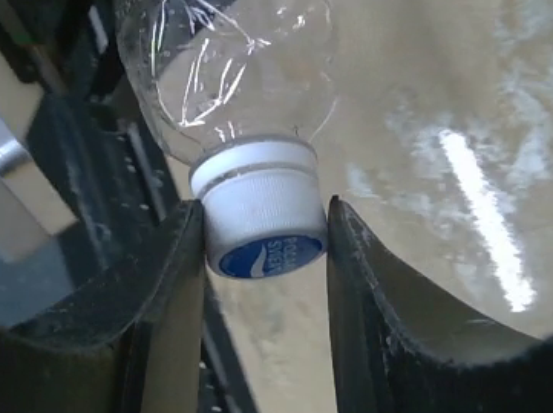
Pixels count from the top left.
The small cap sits 0.138 meters from the camera.
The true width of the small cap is 0.027 meters.
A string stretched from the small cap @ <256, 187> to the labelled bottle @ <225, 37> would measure 0.049 meters.
